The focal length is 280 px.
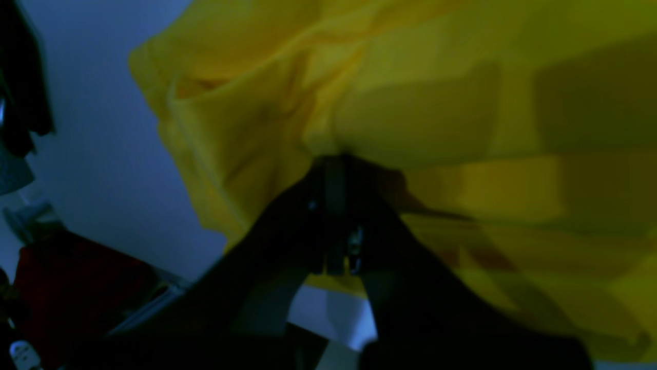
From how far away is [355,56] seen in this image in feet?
0.315
